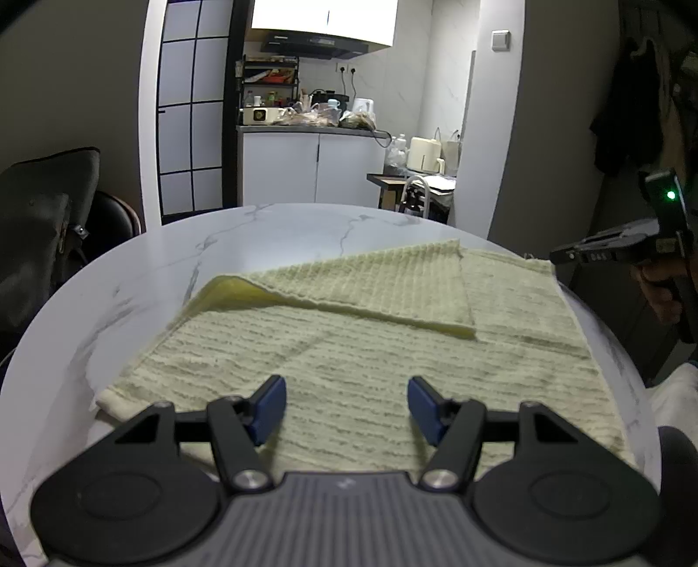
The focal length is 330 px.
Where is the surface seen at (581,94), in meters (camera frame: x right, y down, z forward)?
(1.057, -0.956, 0.902)

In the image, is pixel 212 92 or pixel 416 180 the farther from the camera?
pixel 212 92

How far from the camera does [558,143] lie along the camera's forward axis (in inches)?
39.79

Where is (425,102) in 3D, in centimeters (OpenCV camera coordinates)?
(69.1, -178.7, 233.6)

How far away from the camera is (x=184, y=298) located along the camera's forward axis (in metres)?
0.24

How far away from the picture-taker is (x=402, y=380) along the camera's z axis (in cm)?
18.2

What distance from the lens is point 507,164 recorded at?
0.98m

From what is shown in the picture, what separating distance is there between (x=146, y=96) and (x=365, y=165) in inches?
65.36

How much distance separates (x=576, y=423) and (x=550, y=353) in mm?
70

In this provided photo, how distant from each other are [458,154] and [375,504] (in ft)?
8.02

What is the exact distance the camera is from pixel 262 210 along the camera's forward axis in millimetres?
448

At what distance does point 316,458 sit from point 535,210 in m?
1.41

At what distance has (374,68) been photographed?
2077mm

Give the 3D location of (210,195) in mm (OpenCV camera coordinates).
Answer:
(-1055, -883, 2263)

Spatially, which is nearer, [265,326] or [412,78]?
[265,326]

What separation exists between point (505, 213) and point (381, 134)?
120.9cm

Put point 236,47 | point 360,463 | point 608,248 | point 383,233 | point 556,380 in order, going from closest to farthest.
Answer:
point 360,463 < point 556,380 < point 608,248 < point 383,233 < point 236,47

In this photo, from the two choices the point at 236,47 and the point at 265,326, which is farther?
the point at 236,47

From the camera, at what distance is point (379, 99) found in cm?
223.7

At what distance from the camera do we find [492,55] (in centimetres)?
85.8

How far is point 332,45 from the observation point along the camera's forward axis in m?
1.60

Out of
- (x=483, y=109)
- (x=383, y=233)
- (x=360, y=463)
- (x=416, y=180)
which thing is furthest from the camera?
(x=416, y=180)

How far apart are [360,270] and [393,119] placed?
103.91 inches
